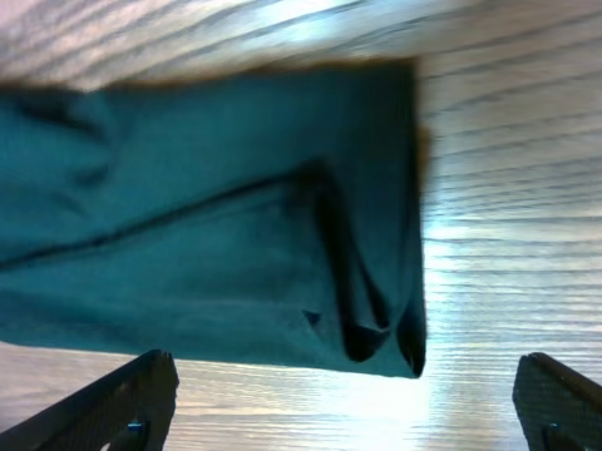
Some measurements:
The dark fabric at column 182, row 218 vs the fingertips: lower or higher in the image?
Higher
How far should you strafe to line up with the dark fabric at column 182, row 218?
Left 7.7 centimetres
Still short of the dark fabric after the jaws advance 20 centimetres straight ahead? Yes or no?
No
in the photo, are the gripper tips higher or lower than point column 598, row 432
Higher
